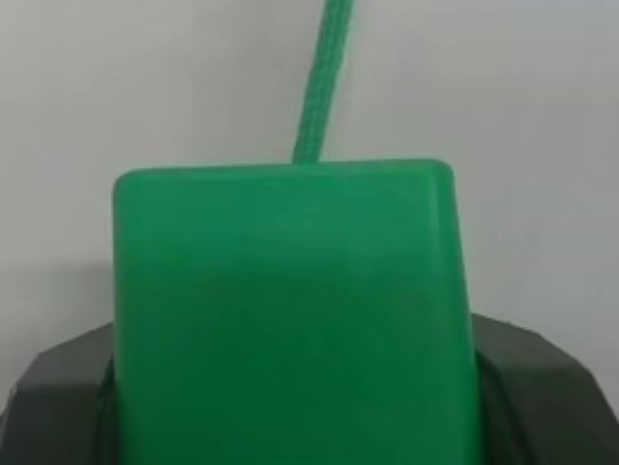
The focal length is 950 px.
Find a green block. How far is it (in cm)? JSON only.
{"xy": [297, 365], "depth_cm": 7.2}
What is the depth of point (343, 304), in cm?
7.3
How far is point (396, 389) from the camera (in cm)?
7.2
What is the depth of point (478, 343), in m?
0.080
